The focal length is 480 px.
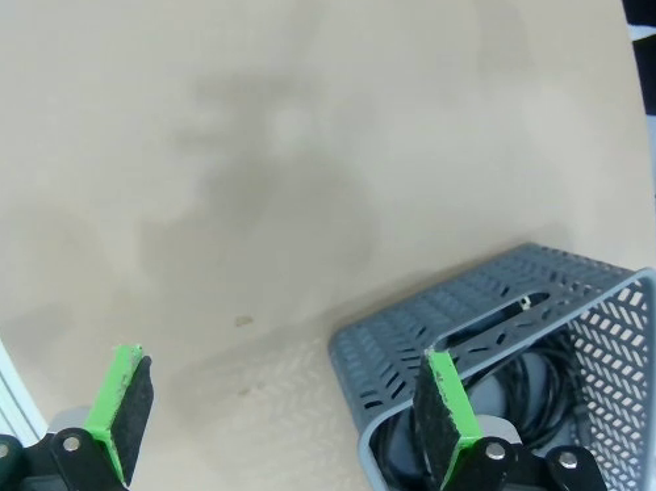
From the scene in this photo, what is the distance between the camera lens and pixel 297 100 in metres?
0.308

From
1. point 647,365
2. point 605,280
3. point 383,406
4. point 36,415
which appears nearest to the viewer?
point 383,406

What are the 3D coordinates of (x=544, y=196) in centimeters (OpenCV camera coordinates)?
(17.7, -3.9, 36.2)

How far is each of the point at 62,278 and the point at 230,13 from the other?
21.7 cm

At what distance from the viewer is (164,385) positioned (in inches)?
13.04

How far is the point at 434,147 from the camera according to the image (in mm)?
331

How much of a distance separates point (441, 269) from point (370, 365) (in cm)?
10.8

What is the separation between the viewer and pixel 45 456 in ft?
0.286

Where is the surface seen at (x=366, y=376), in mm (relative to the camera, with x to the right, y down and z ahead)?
(22, 78, 276)

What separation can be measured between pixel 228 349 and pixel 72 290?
120 mm

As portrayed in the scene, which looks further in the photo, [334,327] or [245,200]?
[334,327]

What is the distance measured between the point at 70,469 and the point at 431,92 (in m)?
0.314

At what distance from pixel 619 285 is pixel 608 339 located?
0.368 ft

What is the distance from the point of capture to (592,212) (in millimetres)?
376

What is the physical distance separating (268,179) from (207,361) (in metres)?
0.139

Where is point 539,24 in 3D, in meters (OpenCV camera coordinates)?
(0.168, -0.175, 0.325)

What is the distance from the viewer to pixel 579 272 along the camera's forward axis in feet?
0.953

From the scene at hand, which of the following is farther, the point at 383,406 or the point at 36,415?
the point at 36,415

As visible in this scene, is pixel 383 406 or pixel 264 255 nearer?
pixel 383 406

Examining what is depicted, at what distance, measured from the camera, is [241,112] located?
30.3 centimetres

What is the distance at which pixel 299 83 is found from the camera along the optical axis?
1.003 ft

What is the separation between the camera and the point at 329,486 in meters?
0.380

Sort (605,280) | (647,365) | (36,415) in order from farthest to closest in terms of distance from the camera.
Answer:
(36,415)
(647,365)
(605,280)
